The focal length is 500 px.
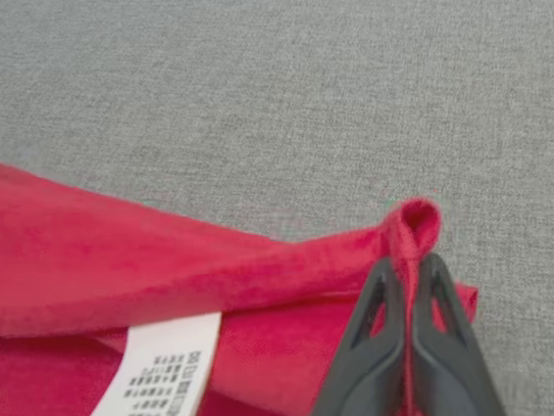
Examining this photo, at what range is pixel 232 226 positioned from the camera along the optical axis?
175 millimetres

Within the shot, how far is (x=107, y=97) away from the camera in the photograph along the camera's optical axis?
236 mm

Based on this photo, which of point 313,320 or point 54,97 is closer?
point 313,320

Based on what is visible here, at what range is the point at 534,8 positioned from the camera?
0.21 m

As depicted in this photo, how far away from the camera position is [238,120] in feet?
0.68

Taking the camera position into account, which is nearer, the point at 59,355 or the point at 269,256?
the point at 269,256

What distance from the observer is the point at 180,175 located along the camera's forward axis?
0.643ft

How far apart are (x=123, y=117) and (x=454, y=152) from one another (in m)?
0.13

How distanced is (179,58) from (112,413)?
16.9 cm

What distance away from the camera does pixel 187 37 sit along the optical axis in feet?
0.84

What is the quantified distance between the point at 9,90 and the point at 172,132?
0.307 ft

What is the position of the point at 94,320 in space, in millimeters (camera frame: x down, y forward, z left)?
(30, 150, 48)

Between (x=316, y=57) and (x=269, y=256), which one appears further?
(x=316, y=57)

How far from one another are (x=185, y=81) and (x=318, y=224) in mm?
102

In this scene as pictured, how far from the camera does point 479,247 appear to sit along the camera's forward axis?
0.15 metres

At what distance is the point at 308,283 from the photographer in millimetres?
127

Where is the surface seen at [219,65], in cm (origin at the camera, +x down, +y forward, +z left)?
(-6.2, 23.3, 2.4)

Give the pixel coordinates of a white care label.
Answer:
(145, 389)
